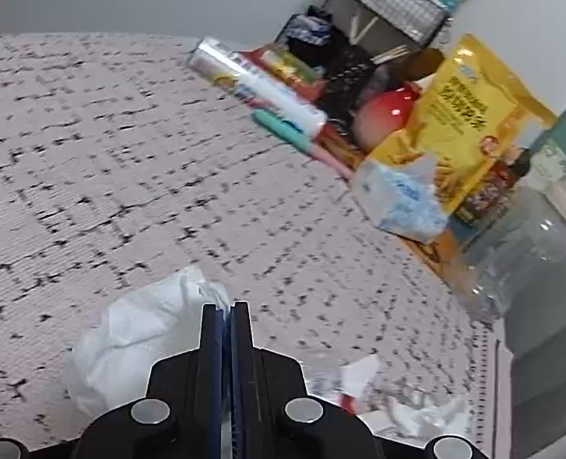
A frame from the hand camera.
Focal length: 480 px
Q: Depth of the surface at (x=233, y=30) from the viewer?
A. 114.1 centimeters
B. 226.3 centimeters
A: A.
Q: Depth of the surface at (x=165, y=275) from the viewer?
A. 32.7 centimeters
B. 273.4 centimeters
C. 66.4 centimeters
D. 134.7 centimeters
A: A.
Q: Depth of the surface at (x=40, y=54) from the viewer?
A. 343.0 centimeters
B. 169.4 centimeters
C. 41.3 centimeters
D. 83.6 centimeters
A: C.
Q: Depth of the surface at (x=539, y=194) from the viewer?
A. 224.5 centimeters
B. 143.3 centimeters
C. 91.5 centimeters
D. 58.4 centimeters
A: D.
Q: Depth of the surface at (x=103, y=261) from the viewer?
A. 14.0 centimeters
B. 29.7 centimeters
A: B.
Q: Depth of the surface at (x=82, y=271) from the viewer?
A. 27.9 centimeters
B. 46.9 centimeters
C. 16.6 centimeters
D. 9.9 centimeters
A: A.
